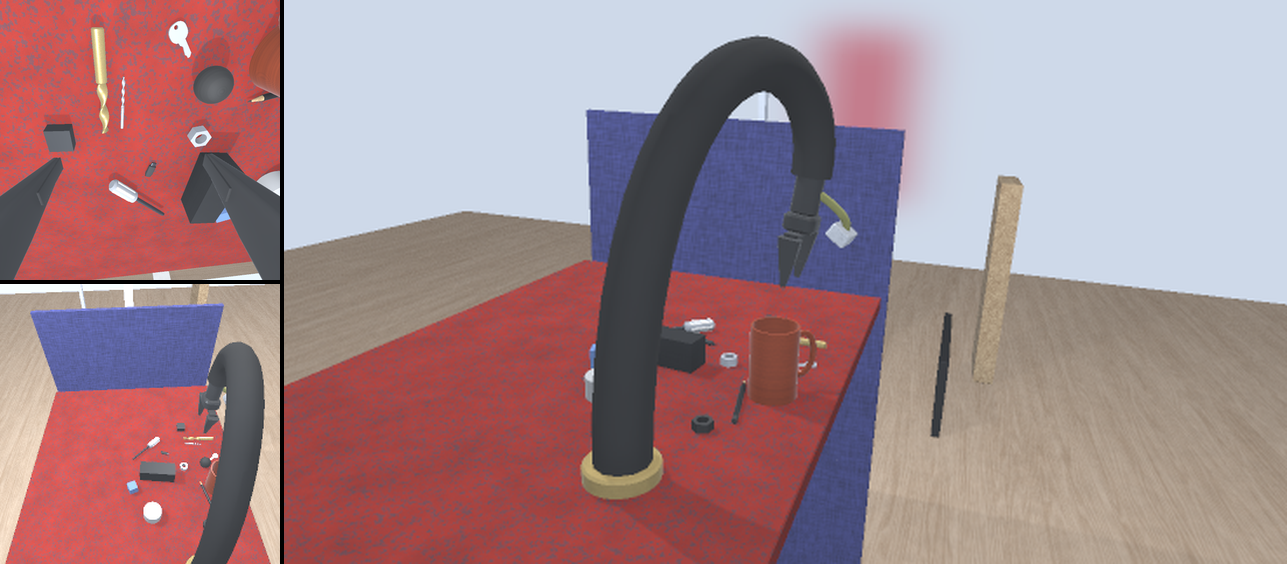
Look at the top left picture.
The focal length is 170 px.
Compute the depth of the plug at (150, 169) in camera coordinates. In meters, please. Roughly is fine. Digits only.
0.28
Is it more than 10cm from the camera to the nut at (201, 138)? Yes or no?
yes
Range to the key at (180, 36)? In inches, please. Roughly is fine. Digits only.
7
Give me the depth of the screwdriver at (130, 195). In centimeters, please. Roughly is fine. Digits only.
29
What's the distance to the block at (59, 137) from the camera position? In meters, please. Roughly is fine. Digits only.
0.21
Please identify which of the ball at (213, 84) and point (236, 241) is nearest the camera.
ball at (213, 84)
